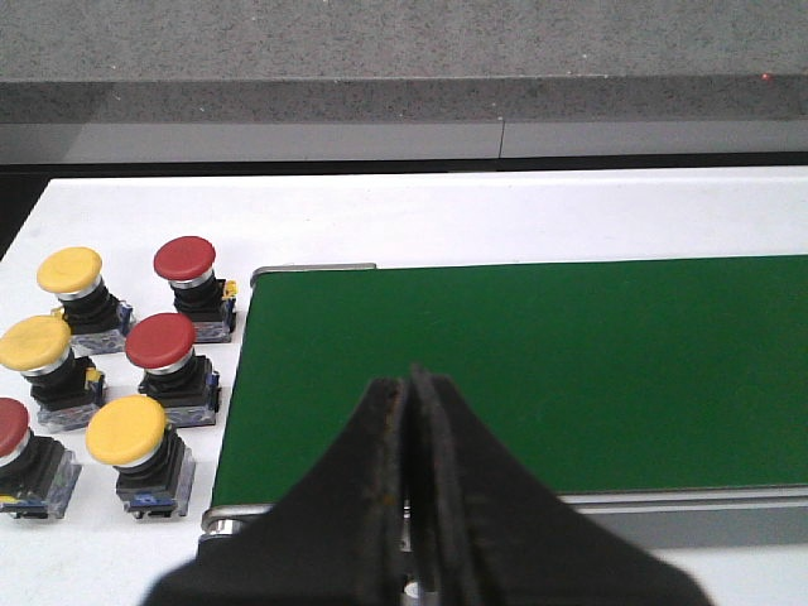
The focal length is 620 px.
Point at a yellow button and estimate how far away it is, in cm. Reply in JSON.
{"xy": [124, 432], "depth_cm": 30.8}
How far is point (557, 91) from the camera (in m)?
0.505
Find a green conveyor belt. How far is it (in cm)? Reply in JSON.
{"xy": [626, 375], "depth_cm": 33.2}
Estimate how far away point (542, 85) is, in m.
0.501
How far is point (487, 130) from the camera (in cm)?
54.2
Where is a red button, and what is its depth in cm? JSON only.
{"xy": [183, 258], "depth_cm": 39.1}
